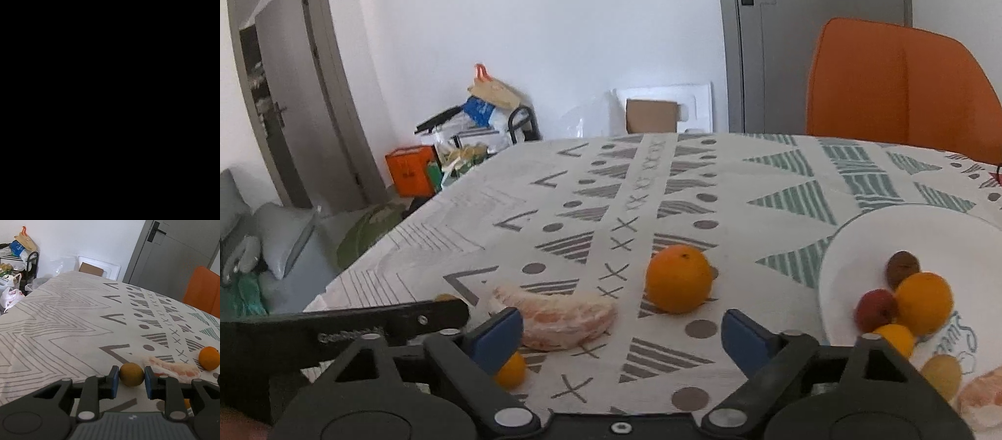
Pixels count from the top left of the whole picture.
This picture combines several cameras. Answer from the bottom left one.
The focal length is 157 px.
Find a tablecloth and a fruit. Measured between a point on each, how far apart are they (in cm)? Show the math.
Tablecloth: pixel (54, 323), depth ≈ 20.3 cm
Fruit: pixel (131, 374), depth ≈ 14.1 cm
Difference across the image ≈ 12.2 cm
Depth difference = 20.3 - 14.1 = 6.2 cm
Total distance = √(difference across the image² + depth difference²) = √(12.2² + 6.2²) = 13.7 cm
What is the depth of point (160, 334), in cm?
27.3
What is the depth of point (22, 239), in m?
1.10
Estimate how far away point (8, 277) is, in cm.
104.3
